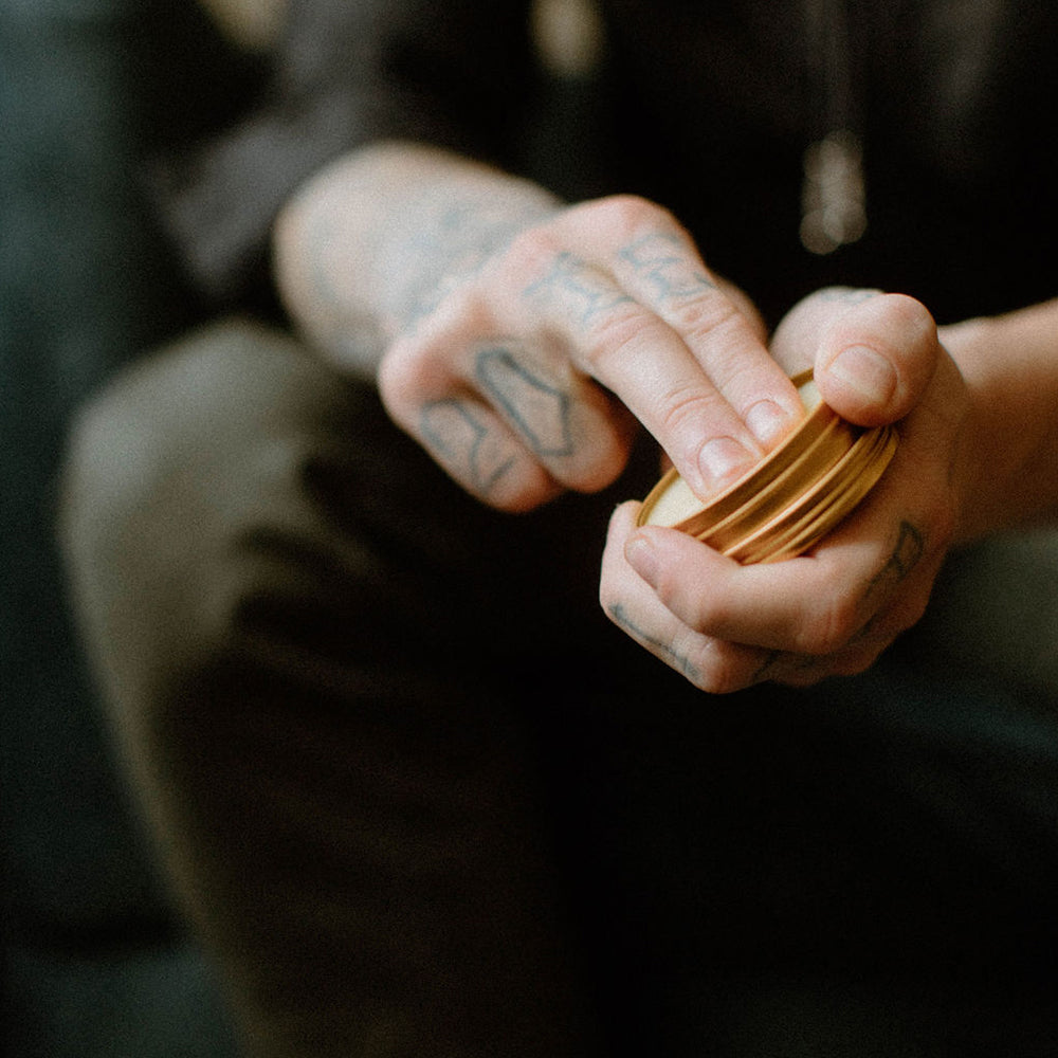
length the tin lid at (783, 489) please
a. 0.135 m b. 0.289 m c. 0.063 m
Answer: c. 0.063 m
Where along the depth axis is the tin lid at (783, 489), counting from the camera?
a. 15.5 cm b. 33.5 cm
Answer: b. 33.5 cm
